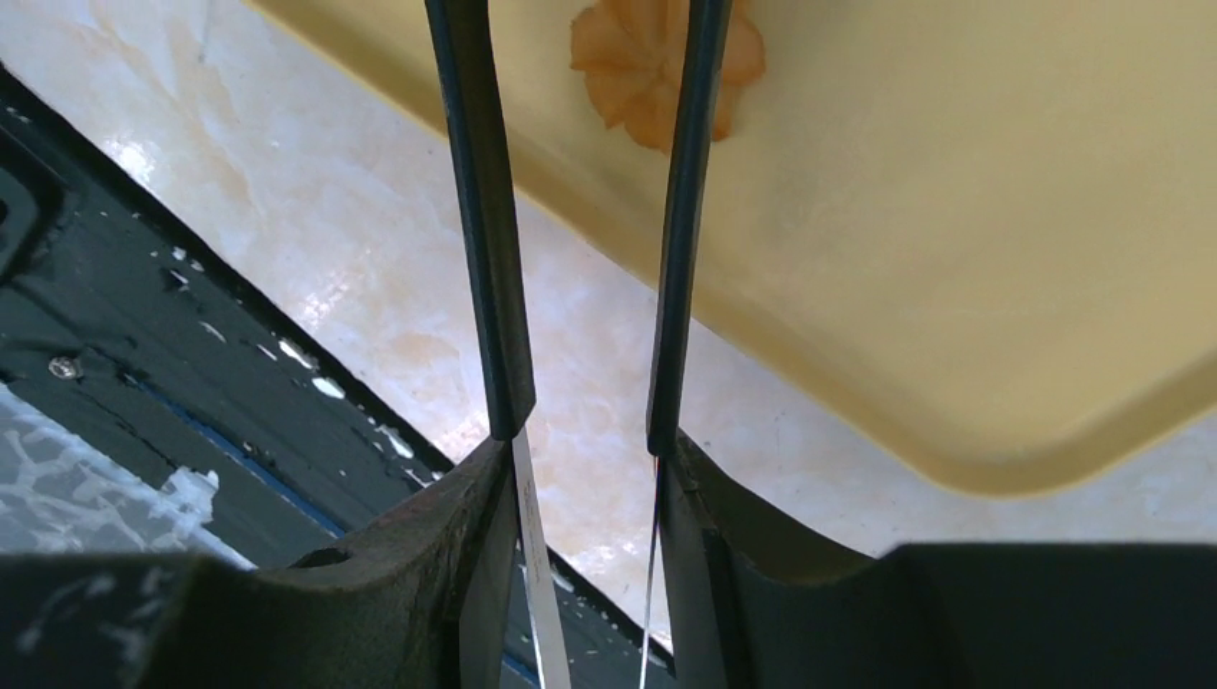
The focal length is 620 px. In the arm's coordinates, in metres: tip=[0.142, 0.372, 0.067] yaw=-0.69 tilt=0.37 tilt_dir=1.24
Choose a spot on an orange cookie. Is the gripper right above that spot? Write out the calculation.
Orange cookie: at (636, 61)
Going straight down, the gripper lands at: (618, 327)
Error right in the image: about 0.005 m
Error up in the image: about 0.080 m
Image right, in the arm's axes = (cos(yaw), sin(yaw)) = (cos(-0.69), sin(-0.69)) = (0.771, -0.637)
Image up, in the arm's axes = (-sin(yaw), cos(yaw)) = (0.637, 0.771)
Move = error right * image right + error up * image up = 0.005 * (0.771, -0.637) + 0.080 * (0.637, 0.771) = (0.055, 0.058) m
Target = tip + move = (0.142, 0.372) + (0.055, 0.058) = (0.197, 0.430) m
Distance to move = sqrt(0.055^2 + 0.058^2) = 0.080 m
Lined up (within 0.02 m)? 0.080 >= 0.02, so no
